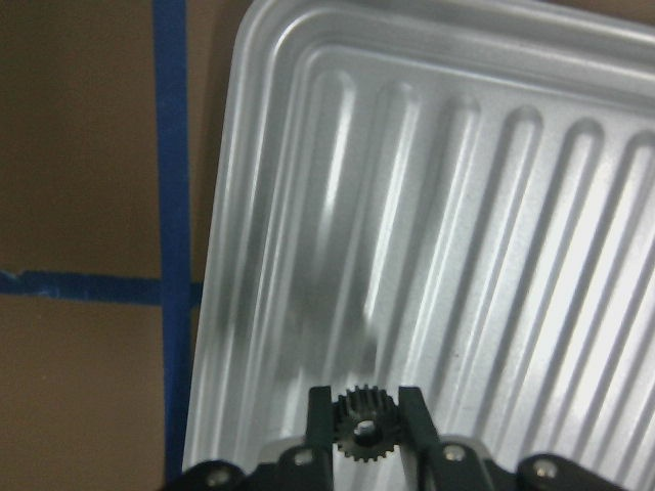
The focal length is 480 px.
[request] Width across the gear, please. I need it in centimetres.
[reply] 1.8 cm
